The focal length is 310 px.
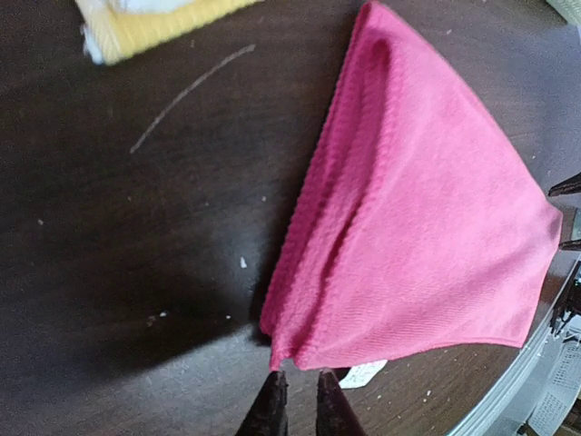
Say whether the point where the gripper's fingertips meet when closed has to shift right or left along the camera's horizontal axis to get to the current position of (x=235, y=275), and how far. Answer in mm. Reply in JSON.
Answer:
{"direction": "left", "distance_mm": 24}

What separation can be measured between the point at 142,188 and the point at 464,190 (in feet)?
0.505

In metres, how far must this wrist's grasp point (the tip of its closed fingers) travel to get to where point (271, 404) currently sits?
0.025

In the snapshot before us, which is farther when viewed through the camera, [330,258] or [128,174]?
[330,258]

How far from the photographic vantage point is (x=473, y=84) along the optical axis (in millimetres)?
159

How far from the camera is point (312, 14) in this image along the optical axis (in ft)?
0.332

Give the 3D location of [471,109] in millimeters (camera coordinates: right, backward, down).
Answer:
(95, -141, -65)

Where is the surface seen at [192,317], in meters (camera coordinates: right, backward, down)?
(-0.038, -0.102, 0.032)

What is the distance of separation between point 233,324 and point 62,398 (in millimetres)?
78

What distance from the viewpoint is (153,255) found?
0.092 metres

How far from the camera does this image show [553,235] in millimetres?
235

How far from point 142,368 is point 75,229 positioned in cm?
5.6

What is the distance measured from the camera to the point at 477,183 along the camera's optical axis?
0.512 feet

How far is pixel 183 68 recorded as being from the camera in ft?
0.278

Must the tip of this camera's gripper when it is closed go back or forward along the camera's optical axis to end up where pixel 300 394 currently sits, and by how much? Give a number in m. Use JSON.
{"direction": "forward", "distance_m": 0.042}

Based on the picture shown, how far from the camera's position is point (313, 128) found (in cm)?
11.2

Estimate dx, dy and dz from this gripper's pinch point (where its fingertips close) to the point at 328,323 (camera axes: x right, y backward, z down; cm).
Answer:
(1.0, -2.0, -1.6)

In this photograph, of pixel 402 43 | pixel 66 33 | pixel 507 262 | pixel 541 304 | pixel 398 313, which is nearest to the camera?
pixel 66 33

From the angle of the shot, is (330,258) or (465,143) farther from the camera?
(465,143)

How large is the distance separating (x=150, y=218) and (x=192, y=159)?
0.91 inches

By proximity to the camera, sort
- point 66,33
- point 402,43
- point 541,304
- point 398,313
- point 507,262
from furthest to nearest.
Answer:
1. point 541,304
2. point 507,262
3. point 398,313
4. point 402,43
5. point 66,33

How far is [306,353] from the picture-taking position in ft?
0.364

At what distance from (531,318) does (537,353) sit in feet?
0.916

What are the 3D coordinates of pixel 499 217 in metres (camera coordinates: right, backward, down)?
(0.137, -0.177, -0.007)

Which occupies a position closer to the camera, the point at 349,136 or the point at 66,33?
the point at 66,33

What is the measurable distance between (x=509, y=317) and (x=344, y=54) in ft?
0.815

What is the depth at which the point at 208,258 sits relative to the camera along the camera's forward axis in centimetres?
10.2
